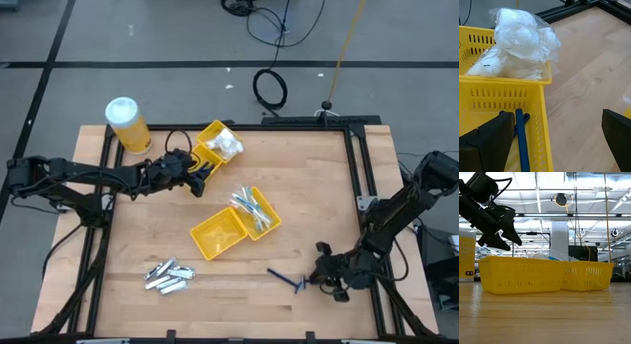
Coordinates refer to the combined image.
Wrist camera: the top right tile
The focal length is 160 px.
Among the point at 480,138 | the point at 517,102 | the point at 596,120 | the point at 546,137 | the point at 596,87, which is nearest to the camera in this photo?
the point at 480,138

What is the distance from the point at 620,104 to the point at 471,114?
25.3 centimetres

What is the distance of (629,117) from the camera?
25.0cm

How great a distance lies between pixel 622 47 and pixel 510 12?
0.333 meters

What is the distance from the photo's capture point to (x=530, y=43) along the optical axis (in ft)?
0.631

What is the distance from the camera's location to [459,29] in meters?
0.248

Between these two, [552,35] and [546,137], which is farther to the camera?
[552,35]

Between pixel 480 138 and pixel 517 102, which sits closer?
pixel 480 138

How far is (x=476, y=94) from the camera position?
7.99 inches

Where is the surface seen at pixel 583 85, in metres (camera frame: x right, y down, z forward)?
(0.074, -0.001, 0.299)

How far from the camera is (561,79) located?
0.299 meters

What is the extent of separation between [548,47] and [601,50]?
0.687 ft

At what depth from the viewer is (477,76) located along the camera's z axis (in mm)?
191

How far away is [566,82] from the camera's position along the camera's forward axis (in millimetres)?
295

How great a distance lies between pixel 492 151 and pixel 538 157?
118mm

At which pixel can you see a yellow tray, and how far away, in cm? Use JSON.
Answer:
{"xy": [465, 102], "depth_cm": 20.5}

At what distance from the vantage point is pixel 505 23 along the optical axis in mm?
185

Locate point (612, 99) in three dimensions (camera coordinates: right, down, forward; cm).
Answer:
(12.6, 2.6, 29.0)
